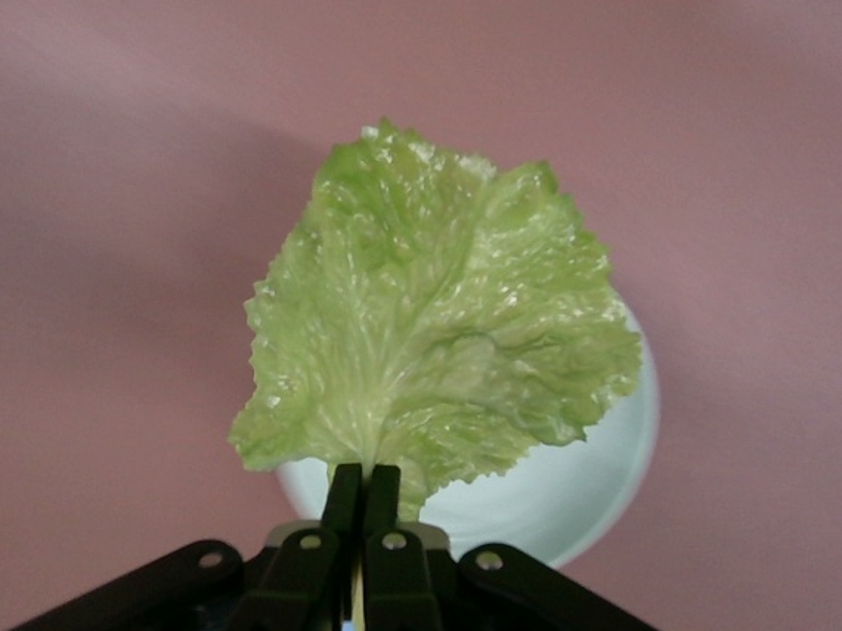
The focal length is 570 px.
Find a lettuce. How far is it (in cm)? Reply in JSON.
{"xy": [437, 318], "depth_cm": 15.6}
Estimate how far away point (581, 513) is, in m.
0.326
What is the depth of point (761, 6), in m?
0.302
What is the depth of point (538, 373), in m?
0.156
